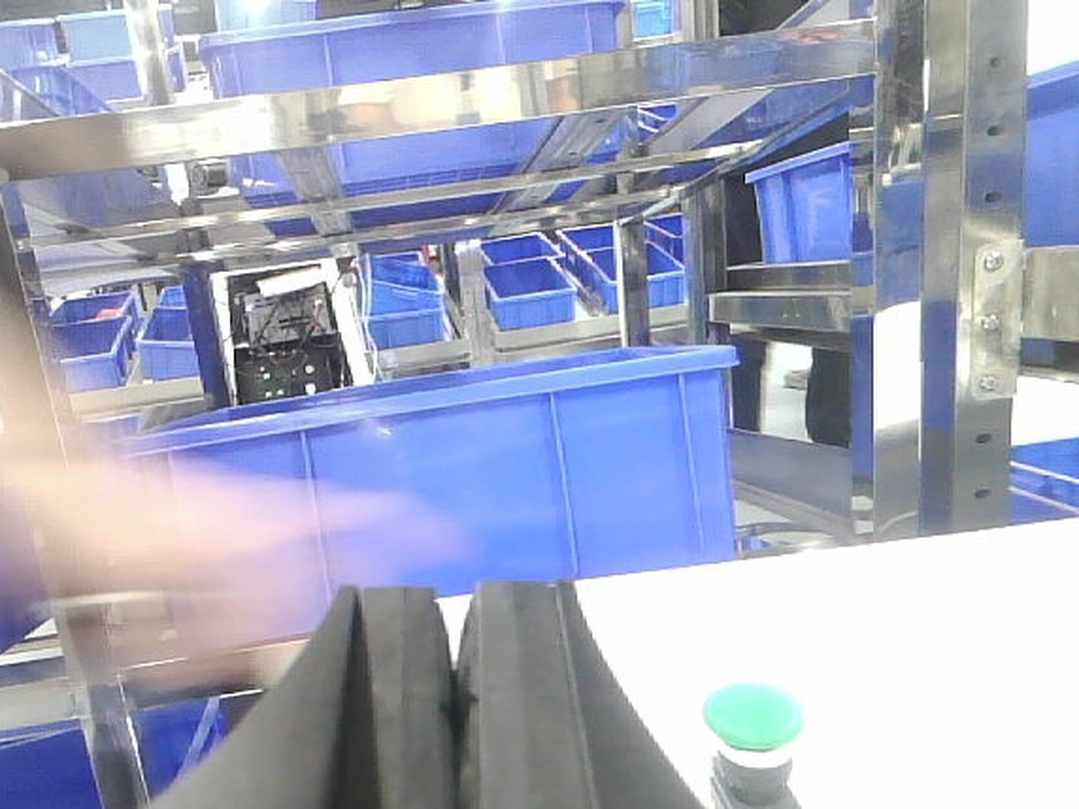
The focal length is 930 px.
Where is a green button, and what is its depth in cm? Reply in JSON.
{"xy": [753, 725], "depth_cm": 35.2}
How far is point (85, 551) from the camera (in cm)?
68.6
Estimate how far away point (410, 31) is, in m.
1.025
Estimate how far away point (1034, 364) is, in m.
0.741
